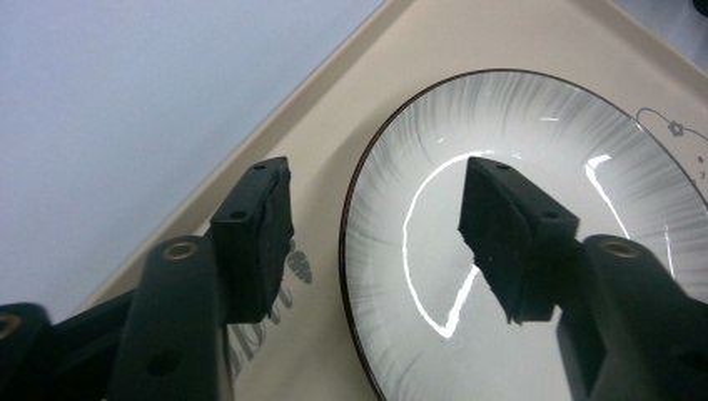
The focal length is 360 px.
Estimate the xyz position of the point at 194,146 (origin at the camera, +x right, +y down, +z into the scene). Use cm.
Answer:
(-7.2, -2.5, 16.3)

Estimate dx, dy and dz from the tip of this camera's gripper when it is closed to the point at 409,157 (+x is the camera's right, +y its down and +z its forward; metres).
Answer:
(0.021, -0.015, 0.063)

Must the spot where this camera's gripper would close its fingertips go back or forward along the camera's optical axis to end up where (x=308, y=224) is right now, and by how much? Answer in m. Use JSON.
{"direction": "forward", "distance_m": 0.055}

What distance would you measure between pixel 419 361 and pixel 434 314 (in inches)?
0.83

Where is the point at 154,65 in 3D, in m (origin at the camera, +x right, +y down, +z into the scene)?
(-0.095, -0.064, 0.171)

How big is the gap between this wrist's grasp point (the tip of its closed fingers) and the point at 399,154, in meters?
0.062

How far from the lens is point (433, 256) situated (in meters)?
0.172

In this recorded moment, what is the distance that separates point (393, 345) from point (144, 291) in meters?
0.115

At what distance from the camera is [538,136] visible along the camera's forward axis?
194 millimetres

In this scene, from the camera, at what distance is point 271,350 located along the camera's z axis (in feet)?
0.473

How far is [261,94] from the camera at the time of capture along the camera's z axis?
17.9 centimetres

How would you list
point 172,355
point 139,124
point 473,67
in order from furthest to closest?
point 473,67 > point 139,124 > point 172,355

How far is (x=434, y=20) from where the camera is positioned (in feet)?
0.710

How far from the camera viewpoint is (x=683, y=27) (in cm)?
27.0

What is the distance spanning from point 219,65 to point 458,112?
0.119 meters

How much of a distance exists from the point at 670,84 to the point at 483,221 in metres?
0.244

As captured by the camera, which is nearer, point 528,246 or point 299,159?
point 528,246

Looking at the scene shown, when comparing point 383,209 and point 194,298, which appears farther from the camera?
point 383,209

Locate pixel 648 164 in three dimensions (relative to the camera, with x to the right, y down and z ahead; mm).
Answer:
(150, -18, 183)

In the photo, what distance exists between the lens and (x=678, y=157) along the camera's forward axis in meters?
0.225

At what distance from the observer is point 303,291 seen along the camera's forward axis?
0.154m

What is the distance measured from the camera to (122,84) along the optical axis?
0.165 metres

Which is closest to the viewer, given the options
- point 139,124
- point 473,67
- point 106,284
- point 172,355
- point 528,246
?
point 172,355

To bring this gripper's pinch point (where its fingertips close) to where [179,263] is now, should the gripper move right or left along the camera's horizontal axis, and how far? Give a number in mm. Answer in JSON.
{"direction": "left", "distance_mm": 39}

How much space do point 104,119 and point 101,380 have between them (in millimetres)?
132

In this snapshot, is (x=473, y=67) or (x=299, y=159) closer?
(x=299, y=159)
